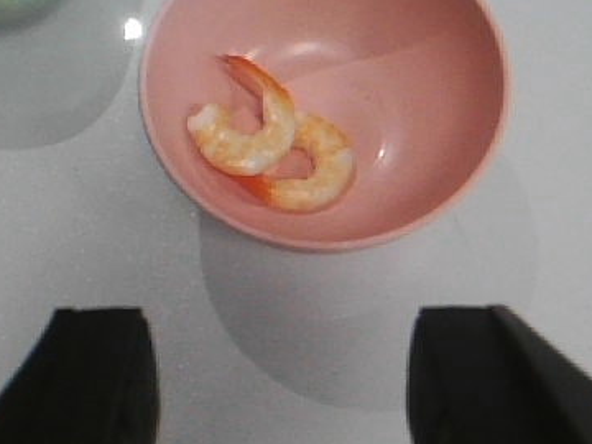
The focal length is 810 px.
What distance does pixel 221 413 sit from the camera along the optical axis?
0.317 m

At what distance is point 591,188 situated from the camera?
34.4cm

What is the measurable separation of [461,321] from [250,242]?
0.232m

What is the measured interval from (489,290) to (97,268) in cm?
15.9

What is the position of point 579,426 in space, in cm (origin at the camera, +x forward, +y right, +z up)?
(8.5, 2.8, -2.0)

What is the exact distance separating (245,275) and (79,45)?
5.26 inches

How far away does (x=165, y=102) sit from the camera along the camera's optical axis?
12.07 inches

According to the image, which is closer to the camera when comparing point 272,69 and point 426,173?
point 426,173

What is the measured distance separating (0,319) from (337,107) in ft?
0.536

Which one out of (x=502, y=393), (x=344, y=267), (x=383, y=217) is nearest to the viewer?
(x=502, y=393)

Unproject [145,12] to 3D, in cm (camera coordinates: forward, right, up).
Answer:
(37.1, -7.1, 9.8)

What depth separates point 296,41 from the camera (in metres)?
0.345

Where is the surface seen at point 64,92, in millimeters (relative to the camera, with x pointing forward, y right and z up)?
(358, -104, 58)

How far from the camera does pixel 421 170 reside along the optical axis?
0.321m

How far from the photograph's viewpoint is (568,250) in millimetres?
336

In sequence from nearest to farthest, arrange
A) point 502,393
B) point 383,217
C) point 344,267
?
point 502,393, point 383,217, point 344,267

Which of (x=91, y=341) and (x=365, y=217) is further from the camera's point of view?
(x=365, y=217)

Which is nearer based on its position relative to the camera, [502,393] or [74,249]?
[502,393]

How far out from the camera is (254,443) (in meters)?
0.314

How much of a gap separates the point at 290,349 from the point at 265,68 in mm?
118

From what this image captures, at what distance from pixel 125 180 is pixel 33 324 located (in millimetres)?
70

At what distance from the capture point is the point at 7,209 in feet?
1.121

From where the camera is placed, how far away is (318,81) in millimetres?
345
